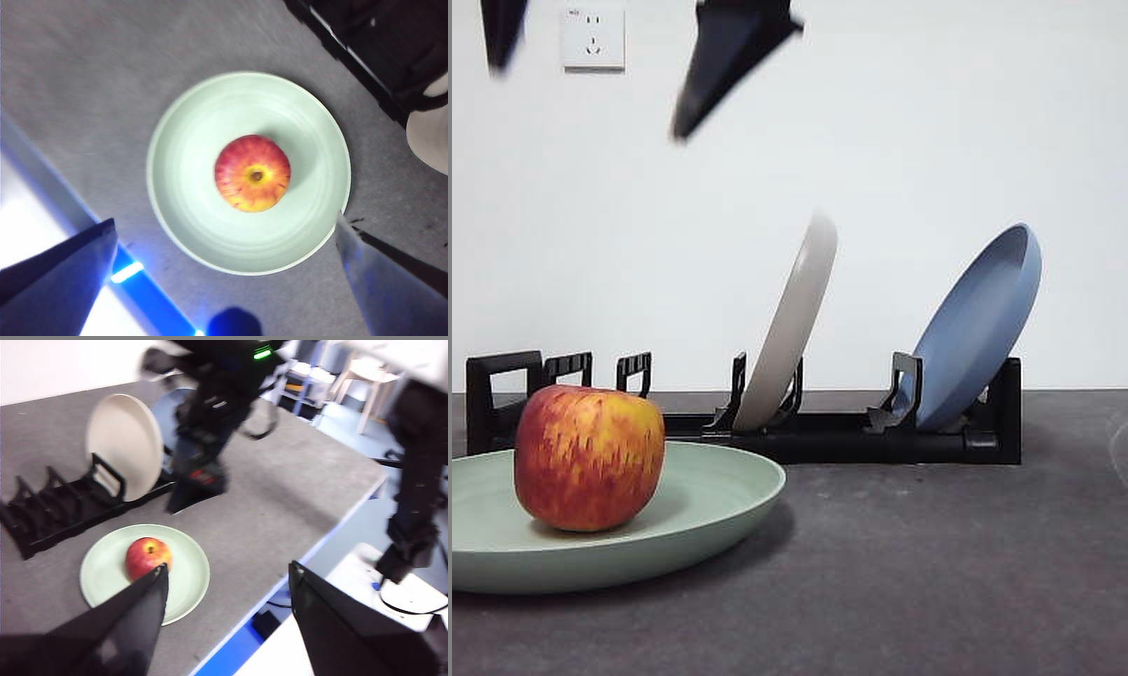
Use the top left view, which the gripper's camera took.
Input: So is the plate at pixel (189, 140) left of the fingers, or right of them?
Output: left
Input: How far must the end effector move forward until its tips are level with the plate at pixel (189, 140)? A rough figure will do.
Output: 8 in
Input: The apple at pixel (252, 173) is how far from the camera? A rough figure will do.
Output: 10 in
